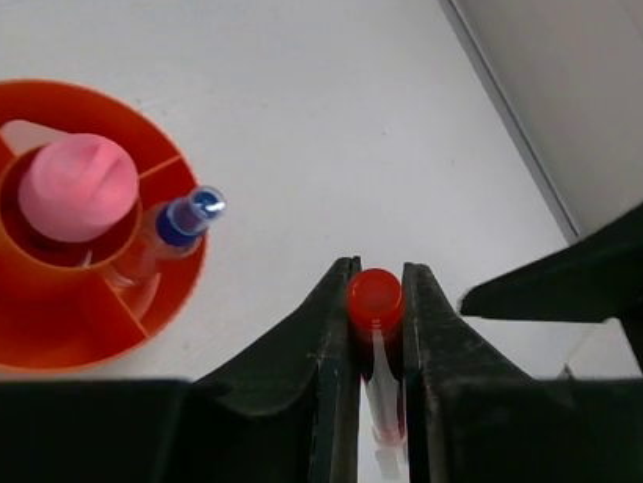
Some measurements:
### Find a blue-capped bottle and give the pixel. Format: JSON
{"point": [179, 221]}

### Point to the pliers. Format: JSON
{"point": null}

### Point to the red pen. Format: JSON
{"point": [377, 300]}

